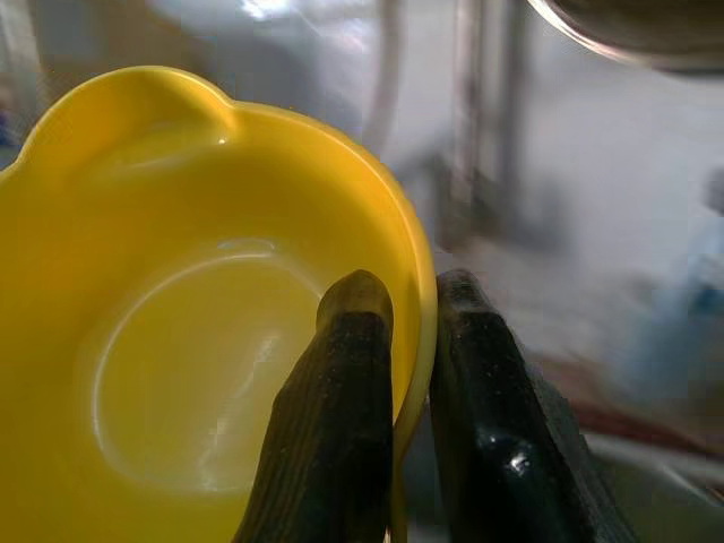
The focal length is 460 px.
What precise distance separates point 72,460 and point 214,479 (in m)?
0.042

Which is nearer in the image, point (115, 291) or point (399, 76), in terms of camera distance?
point (115, 291)

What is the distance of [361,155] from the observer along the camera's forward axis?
4.00 inches

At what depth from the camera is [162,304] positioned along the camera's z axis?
0.496ft

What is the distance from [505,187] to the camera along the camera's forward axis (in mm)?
363

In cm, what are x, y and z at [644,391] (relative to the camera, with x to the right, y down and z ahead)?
(18.1, 8.2, 29.2)

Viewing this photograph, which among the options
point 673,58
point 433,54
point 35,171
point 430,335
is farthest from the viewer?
point 433,54

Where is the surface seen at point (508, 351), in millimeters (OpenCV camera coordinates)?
(21, 13, 67)

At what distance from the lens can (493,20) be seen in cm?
33.2

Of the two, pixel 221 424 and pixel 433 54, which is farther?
pixel 433 54

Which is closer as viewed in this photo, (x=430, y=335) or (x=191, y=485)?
(x=430, y=335)

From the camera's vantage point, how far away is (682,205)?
30.9 centimetres

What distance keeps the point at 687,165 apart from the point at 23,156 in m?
0.358

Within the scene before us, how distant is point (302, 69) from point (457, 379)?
0.415 meters

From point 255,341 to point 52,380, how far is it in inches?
2.47

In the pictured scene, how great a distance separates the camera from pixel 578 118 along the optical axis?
1.073 feet

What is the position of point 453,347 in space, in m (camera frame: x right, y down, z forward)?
(0.014, 0.013, 0.070)

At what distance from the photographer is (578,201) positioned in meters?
0.342

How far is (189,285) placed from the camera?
5.98 inches

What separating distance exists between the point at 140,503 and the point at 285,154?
10.6 cm

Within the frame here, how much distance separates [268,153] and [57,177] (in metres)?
0.062

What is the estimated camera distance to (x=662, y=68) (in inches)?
11.07

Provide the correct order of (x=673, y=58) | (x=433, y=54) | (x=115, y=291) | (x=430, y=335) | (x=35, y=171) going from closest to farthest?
(x=430, y=335)
(x=35, y=171)
(x=115, y=291)
(x=673, y=58)
(x=433, y=54)
